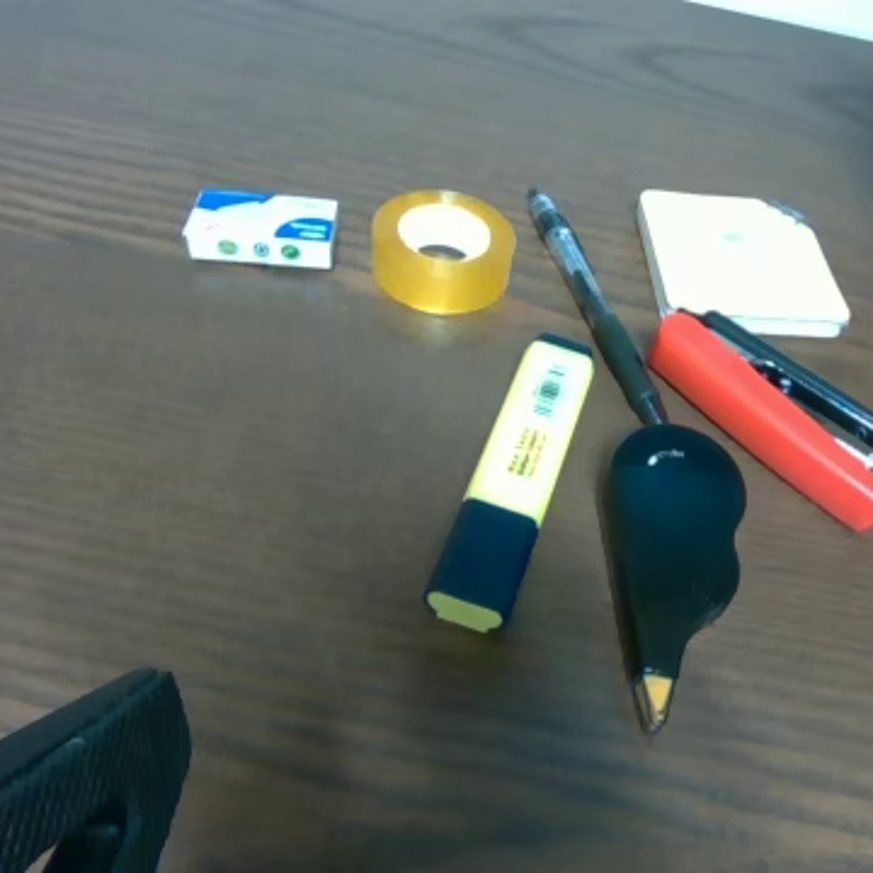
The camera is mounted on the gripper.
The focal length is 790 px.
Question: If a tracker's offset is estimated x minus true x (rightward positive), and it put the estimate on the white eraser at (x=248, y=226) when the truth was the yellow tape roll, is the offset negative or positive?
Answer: negative

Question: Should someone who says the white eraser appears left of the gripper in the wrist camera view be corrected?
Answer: no

